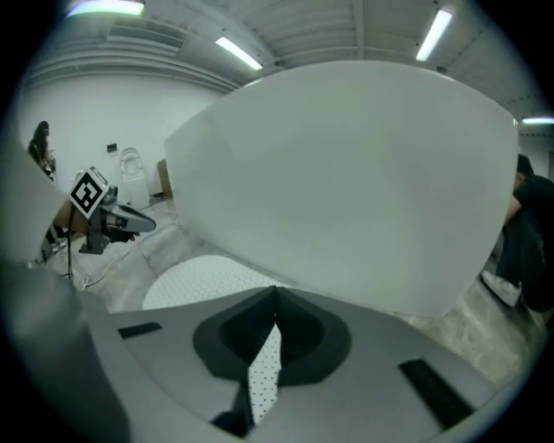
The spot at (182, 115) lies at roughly 6.5 feet from the camera.
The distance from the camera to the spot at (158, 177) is 6.5 feet.
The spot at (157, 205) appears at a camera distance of 5.1 feet.
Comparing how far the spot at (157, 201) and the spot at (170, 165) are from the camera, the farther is the spot at (157, 201).
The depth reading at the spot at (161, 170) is 6.1 feet.
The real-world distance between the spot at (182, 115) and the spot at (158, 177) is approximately 4.9 feet.
